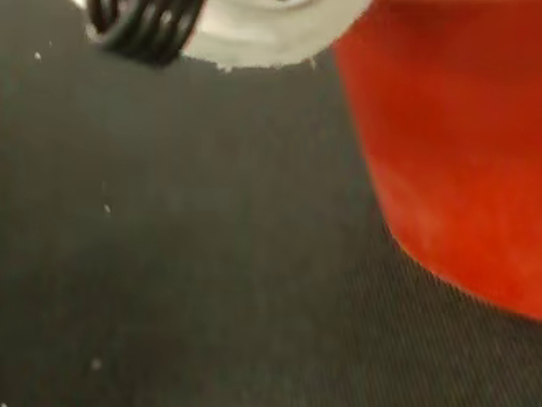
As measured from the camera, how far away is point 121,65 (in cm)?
26.4

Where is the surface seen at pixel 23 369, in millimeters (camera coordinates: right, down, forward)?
(-41, 28, 167)

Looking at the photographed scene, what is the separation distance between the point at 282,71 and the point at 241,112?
0.058ft

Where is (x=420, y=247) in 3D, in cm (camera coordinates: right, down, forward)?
(2.1, 0.6, 14.3)

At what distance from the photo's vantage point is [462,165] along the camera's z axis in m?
0.12

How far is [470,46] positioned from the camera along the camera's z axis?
11.1cm

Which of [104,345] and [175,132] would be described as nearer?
[104,345]

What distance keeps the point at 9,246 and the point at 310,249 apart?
0.222 feet

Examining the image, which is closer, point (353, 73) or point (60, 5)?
point (353, 73)

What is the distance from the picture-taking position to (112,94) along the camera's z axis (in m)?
0.25

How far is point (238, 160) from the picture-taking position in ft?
0.67

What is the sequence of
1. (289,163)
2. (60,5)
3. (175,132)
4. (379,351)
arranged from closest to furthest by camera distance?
(379,351)
(289,163)
(175,132)
(60,5)

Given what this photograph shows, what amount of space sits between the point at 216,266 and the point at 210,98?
67mm

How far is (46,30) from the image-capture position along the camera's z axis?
0.30 metres

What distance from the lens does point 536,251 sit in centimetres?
12.6

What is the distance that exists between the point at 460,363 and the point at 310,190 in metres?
0.06

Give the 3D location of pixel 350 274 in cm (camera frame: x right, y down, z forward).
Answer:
(1.3, 1.1, 16.3)

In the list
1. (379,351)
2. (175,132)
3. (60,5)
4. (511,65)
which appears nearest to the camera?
(511,65)

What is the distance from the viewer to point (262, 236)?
0.587 ft

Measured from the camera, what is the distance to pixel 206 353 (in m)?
0.16

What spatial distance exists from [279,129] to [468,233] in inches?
3.33

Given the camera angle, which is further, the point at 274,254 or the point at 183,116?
the point at 183,116

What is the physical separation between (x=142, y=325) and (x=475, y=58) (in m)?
0.08
